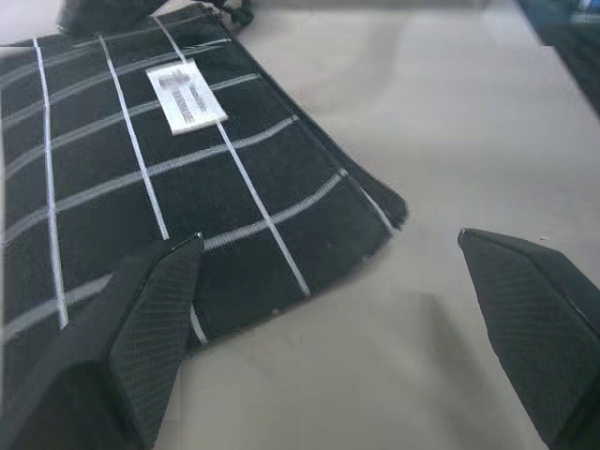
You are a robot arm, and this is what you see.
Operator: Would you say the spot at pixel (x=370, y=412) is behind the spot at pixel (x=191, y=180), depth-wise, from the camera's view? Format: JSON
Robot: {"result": false}
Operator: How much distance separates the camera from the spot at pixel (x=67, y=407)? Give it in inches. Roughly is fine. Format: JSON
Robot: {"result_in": 2}
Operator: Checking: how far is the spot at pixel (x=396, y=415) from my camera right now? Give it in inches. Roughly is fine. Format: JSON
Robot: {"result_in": 4}
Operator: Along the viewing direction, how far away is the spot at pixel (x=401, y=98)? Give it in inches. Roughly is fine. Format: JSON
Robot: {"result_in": 7}
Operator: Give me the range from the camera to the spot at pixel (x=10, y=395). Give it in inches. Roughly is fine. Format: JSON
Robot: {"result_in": 4}
